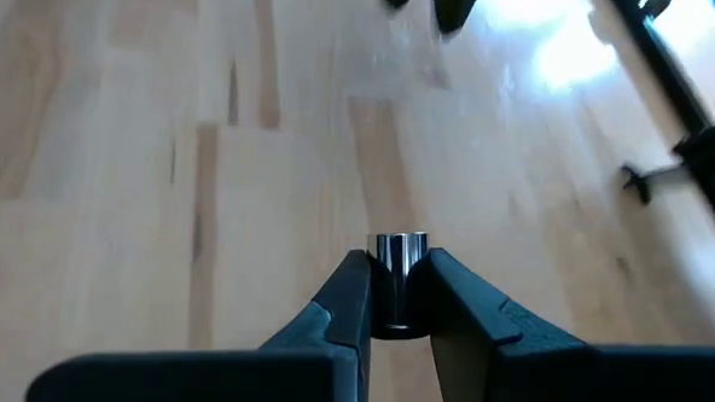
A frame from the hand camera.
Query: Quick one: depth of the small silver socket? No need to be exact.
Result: ~4 inches
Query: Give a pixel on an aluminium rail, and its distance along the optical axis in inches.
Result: I can't find the aluminium rail in this picture.
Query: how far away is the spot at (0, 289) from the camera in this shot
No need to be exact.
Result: ~6 inches
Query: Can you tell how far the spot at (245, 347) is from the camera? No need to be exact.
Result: ~6 inches
